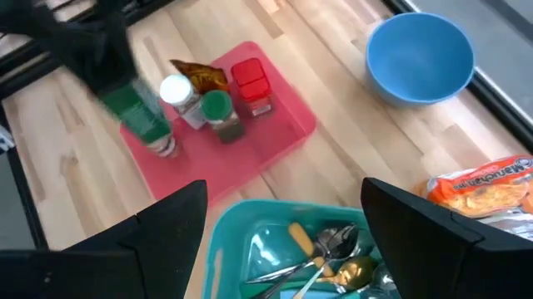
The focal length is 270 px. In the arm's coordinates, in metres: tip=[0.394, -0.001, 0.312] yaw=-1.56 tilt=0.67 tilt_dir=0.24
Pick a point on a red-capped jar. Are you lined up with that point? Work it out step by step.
Red-capped jar: at (249, 83)
Going straight down, the gripper lands at: (308, 218)
Gap right in the image ≈ -0.075 m
Gap up in the image ≈ 0.188 m
Image right, in the arm's axes = (cos(yaw), sin(yaw)) = (cos(-1.56), sin(-1.56)) = (0.011, -1.000)
Image up, in the arm's axes = (-sin(yaw), cos(yaw)) = (1.000, 0.011)
Move = gap right × image right + gap up × image up = -0.075 × (0.011, -1.000) + 0.188 × (1.000, 0.011) = (0.187, 0.077) m
New position = tip + move = (0.394, -0.001) + (0.187, 0.077) = (0.581, 0.076) m
Distance to move = √(0.187² + 0.077²) = 0.202 m
Lined up (within 0.02 m)? 0.202 ≥ 0.02, so no
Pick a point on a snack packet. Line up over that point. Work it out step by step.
Snack packet: at (200, 75)
Going straight down, the gripper lands at: (308, 218)
Gap right in the image ≈ -0.139 m
Gap up in the image ≈ 0.192 m
Image right, in the arm's axes = (cos(yaw), sin(yaw)) = (cos(-1.56), sin(-1.56)) = (0.011, -1.000)
Image up, in the arm's axes = (-sin(yaw), cos(yaw)) = (1.000, 0.011)
Move = gap right × image right + gap up × image up = -0.139 × (0.011, -1.000) + 0.192 × (1.000, 0.011) = (0.190, 0.141) m
New position = tip + move = (0.394, -0.001) + (0.190, 0.141) = (0.584, 0.140) m
Distance to move = √(0.190² + 0.141²) = 0.237 m
Already lined up (within 0.02 m)? 0.237 ≥ 0.02, so no
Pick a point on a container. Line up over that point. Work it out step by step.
Container: at (136, 116)
Going straight down, the gripper lands at: (308, 218)
Gap right in the image ≈ -0.138 m
Gap up in the image ≈ 0.078 m
Image right, in the arm's axes = (cos(yaw), sin(yaw)) = (cos(-1.56), sin(-1.56)) = (0.011, -1.000)
Image up, in the arm's axes = (-sin(yaw), cos(yaw)) = (1.000, 0.011)
Move = gap right × image right + gap up × image up = -0.138 × (0.011, -1.000) + 0.078 × (1.000, 0.011) = (0.076, 0.139) m
New position = tip + move = (0.394, -0.001) + (0.076, 0.139) = (0.470, 0.138) m
Distance to move = √(0.076² + 0.139²) = 0.158 m
Already lined up (within 0.02 m)? 0.158 ≥ 0.02, so no
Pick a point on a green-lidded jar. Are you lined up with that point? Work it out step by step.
Green-lidded jar: at (218, 112)
Going straight down, the gripper lands at: (308, 218)
Gap right in the image ≈ -0.110 m
Gap up in the image ≈ 0.132 m
Image right, in the arm's axes = (cos(yaw), sin(yaw)) = (cos(-1.56), sin(-1.56)) = (0.011, -1.000)
Image up, in the arm's axes = (-sin(yaw), cos(yaw)) = (1.000, 0.011)
Move = gap right × image right + gap up × image up = -0.110 × (0.011, -1.000) + 0.132 × (1.000, 0.011) = (0.131, 0.111) m
New position = tip + move = (0.394, -0.001) + (0.131, 0.111) = (0.525, 0.110) m
Distance to move = √(0.131² + 0.111²) = 0.172 m
Lined up (within 0.02 m)? 0.172 ≥ 0.02, so no
